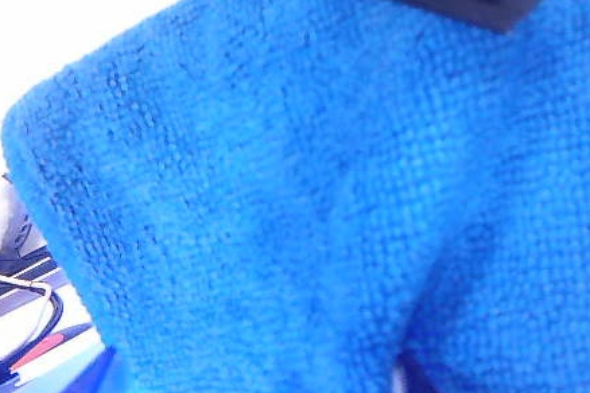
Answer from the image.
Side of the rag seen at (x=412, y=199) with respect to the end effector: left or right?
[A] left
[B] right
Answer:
[B] right
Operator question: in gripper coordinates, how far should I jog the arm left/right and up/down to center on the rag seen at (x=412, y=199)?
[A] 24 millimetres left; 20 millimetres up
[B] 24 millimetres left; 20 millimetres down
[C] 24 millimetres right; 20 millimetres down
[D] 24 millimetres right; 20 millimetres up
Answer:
[D] 24 millimetres right; 20 millimetres up
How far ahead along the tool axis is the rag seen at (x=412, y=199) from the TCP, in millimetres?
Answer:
13 millimetres.
